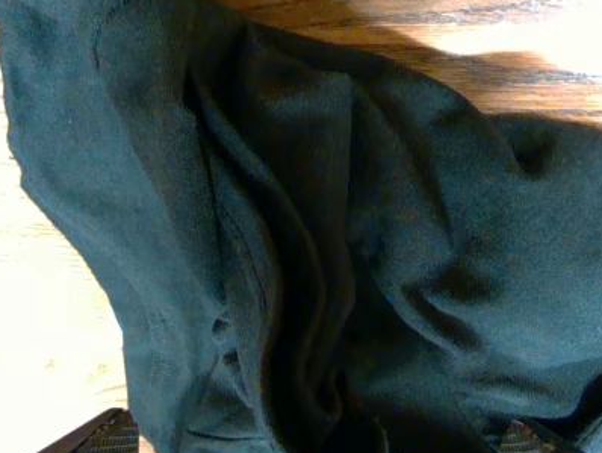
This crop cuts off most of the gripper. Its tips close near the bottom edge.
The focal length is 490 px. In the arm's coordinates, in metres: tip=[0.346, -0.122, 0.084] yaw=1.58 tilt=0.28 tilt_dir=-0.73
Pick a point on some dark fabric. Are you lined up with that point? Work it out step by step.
Dark fabric: at (400, 268)
Spot straight below the gripper: (364, 237)
Offset right in the picture ≈ 0.012 m
Offset up in the picture ≈ -0.007 m
Picture right, in the arm's axes = (cos(yaw), sin(yaw)) = (cos(1.58), sin(1.58)) = (-0.009, 1.000)
Picture up, in the arm's axes = (-sin(yaw), cos(yaw)) = (-1.000, -0.009)
Move = offset right × picture right + offset up × picture up = 0.012 × (-0.009, 1.000) + (-0.007) × (-1.000, -0.009) = (0.007, 0.012) m
New position = tip + move = (0.346, -0.122) + (0.007, 0.012) = (0.353, -0.110) m
Distance to move = √(0.007² + 0.012²) = 0.014 m
Lined up (within 0.02 m)? 0.014 < 0.02, so yes
